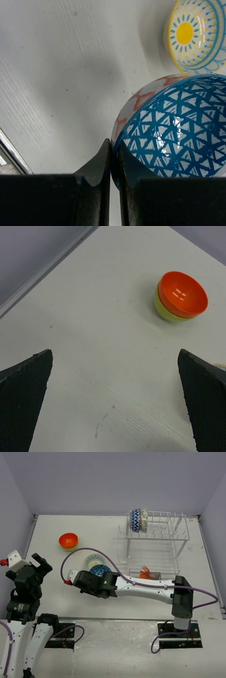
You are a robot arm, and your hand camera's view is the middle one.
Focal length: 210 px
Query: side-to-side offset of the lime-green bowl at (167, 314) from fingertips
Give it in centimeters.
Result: Approximately 10.1 centimeters to the right.
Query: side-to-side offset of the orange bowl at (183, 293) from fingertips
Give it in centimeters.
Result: Approximately 14.4 centimeters to the right.
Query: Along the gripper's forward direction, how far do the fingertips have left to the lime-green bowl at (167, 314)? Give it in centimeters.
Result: 23.3 centimeters or so.
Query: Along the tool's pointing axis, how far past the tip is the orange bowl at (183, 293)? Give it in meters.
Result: Something like 0.294 meters.
